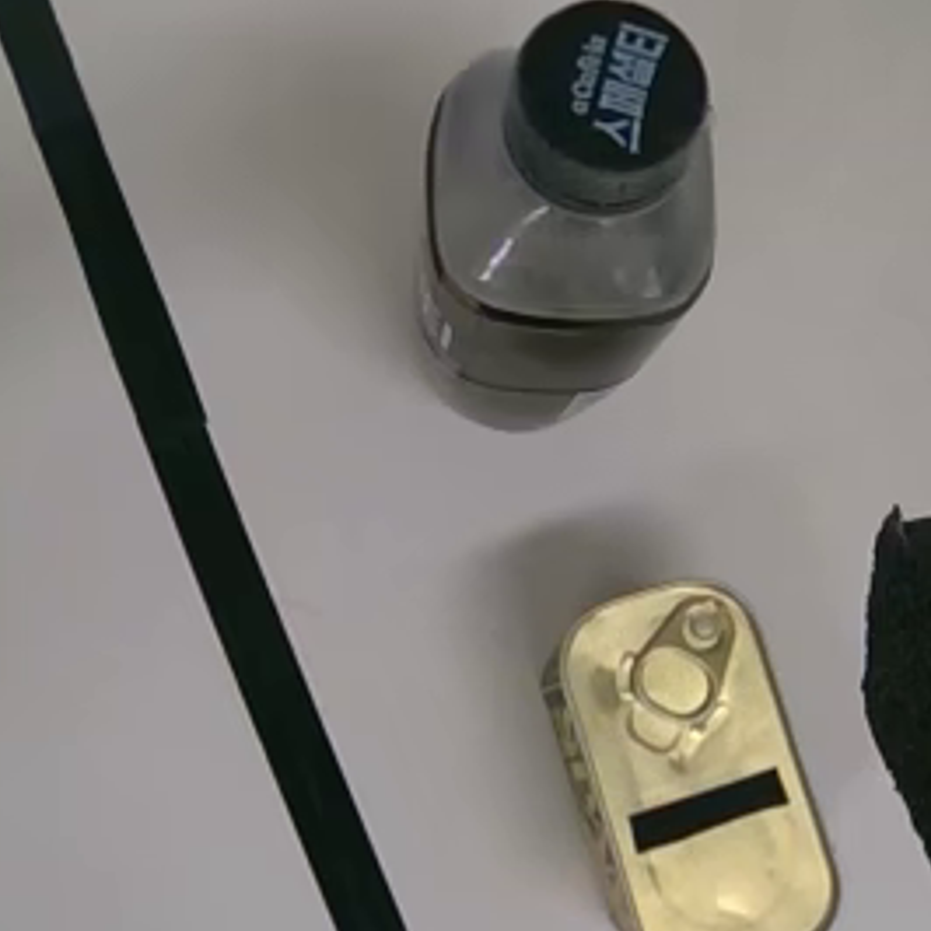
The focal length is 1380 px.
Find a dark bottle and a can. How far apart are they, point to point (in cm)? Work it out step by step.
Dark bottle: at (572, 180), depth ≈ 27.2 cm
Can: at (663, 705), depth ≈ 36.5 cm
Gap in the image plane ≈ 12.4 cm
Depth gap = 36.5 - 27.2 = 9.3 cm
Distance = sqrt(gap in the image plane^2 + depth gap^2) = sqrt(12.4^2 + 9.3^2) = 15.5 cm
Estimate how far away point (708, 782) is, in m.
0.362
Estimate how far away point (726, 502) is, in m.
0.426
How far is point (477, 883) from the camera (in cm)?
39.4
